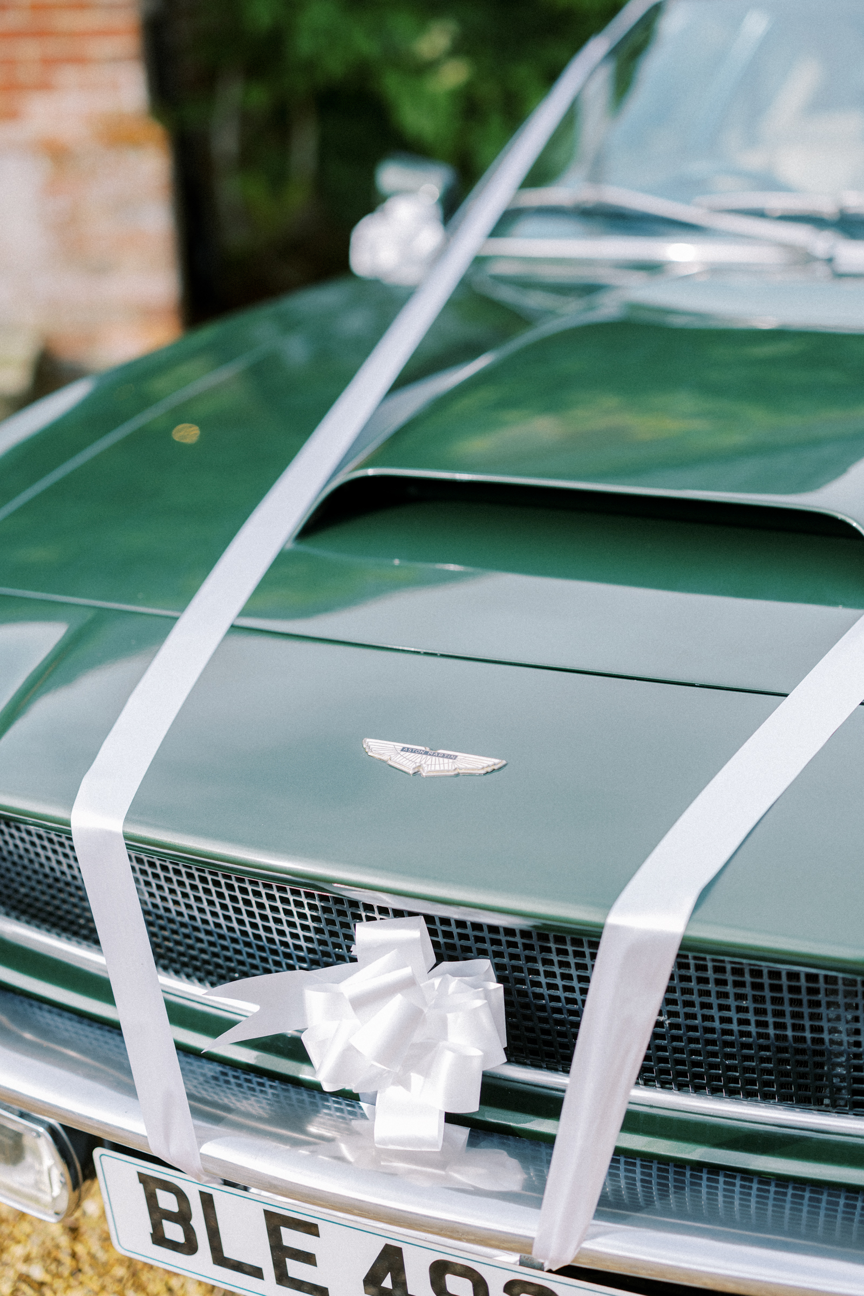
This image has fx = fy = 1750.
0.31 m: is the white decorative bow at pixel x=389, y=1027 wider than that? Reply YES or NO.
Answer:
NO
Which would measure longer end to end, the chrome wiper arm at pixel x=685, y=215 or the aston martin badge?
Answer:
The chrome wiper arm
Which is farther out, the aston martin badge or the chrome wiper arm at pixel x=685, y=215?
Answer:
The chrome wiper arm
